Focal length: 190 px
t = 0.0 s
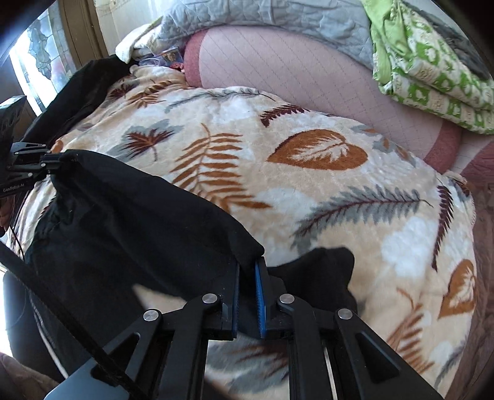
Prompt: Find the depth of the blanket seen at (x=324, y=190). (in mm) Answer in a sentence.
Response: Measured from the camera, the blanket seen at (x=324, y=190) is 232 millimeters away.

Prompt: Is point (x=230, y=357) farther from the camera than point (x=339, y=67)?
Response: no

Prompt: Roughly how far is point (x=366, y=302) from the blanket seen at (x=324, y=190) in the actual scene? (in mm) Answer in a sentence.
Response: In the real scene, point (x=366, y=302) and the blanket seen at (x=324, y=190) are separated by 149 millimeters, point to point.

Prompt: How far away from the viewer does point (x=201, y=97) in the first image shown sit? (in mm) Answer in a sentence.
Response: Point (x=201, y=97) in the first image shown has a depth from the camera of 370 millimeters.

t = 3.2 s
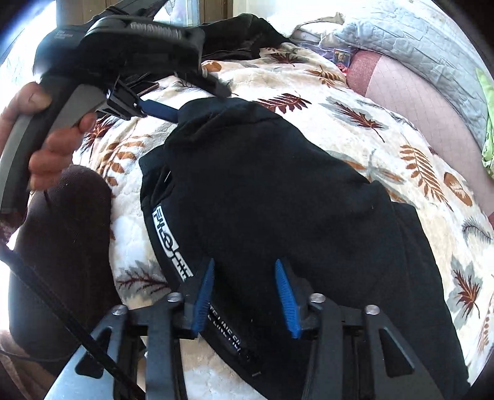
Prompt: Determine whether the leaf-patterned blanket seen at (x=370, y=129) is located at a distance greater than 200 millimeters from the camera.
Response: yes

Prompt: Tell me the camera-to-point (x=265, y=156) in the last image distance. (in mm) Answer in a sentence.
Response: In camera coordinates, point (x=265, y=156) in the last image has a depth of 153 millimeters.

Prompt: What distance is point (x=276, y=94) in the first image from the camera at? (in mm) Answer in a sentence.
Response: The depth of point (x=276, y=94) in the first image is 375 millimeters.

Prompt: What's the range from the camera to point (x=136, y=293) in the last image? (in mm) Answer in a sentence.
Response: Point (x=136, y=293) in the last image sits 132 millimeters from the camera.

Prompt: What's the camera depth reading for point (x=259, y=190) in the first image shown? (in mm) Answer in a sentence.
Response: The distance between the lens and point (x=259, y=190) in the first image shown is 235 millimeters.

